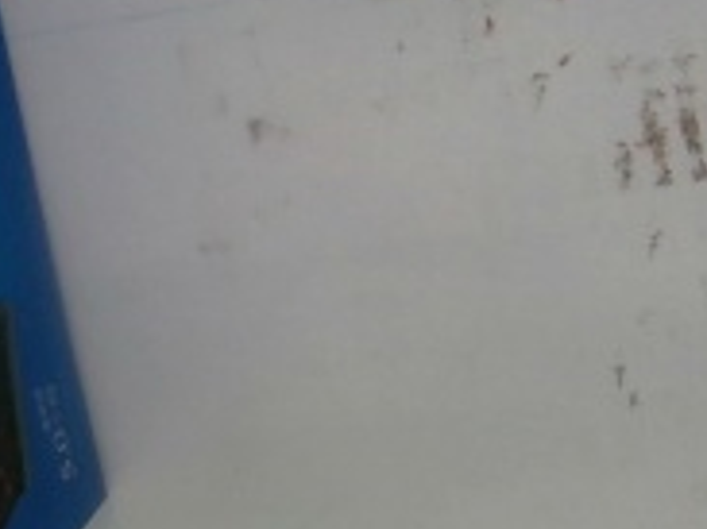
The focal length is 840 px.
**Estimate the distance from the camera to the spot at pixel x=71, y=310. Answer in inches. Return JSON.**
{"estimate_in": 11.0}

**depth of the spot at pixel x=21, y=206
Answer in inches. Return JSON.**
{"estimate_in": 10.2}

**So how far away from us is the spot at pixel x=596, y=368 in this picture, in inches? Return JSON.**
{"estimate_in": 11.1}

